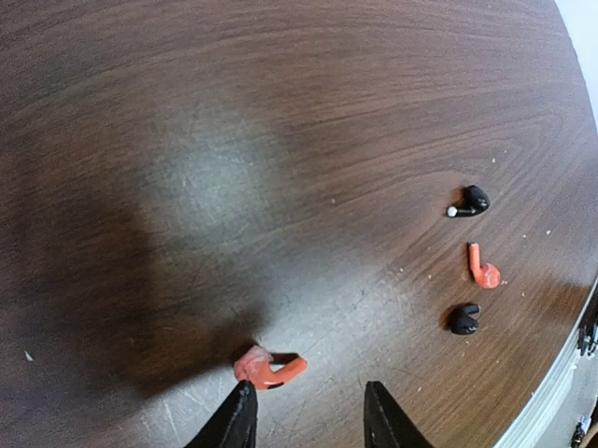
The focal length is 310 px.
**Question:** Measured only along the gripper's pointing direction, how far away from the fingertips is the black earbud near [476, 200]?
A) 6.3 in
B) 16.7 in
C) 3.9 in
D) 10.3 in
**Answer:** C

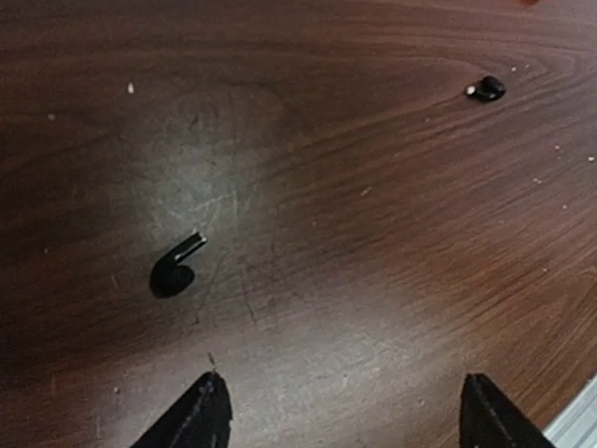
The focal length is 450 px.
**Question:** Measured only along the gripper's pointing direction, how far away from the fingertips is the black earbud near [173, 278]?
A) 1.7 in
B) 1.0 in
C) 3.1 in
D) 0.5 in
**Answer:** C

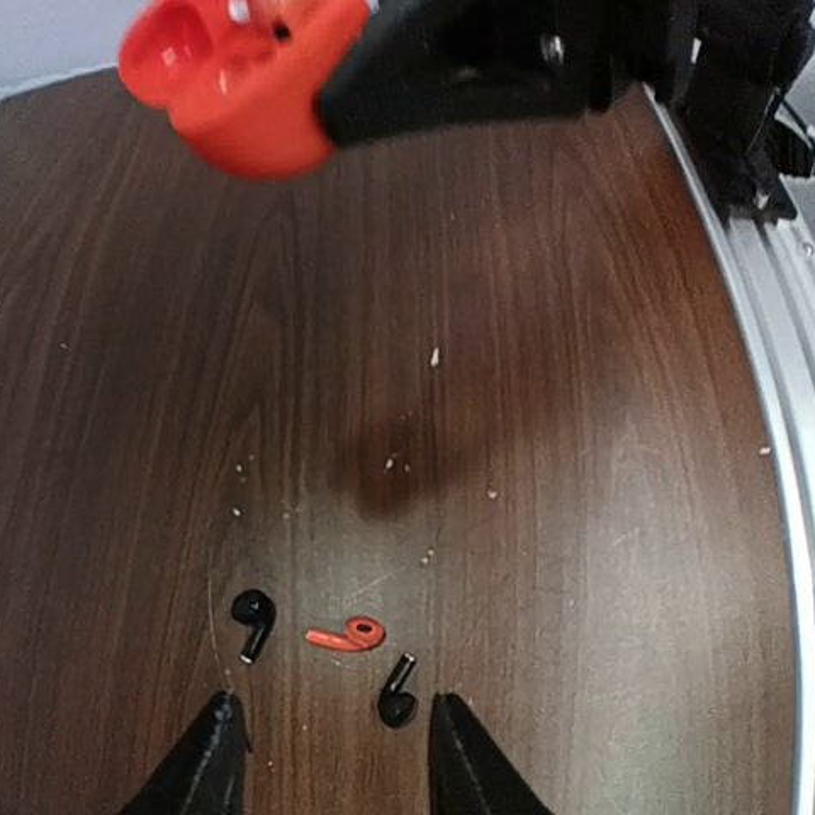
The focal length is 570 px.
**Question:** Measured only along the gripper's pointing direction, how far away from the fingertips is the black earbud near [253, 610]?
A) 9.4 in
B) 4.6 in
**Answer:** B

